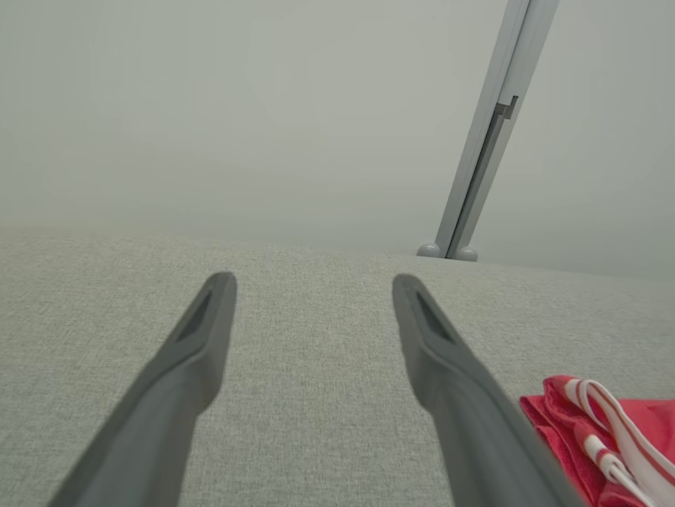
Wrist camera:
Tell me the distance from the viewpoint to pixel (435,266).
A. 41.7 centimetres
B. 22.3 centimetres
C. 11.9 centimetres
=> A
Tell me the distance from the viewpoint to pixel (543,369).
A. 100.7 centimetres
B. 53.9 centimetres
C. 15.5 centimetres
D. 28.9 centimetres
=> D
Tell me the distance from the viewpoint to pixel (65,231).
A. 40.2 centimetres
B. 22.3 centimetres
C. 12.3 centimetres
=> A
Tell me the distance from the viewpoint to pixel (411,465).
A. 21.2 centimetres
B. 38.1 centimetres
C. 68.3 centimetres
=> A
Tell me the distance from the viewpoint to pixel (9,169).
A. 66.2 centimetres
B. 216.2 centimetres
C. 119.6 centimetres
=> A
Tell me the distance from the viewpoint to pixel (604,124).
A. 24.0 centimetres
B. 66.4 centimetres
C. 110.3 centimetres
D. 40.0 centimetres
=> B
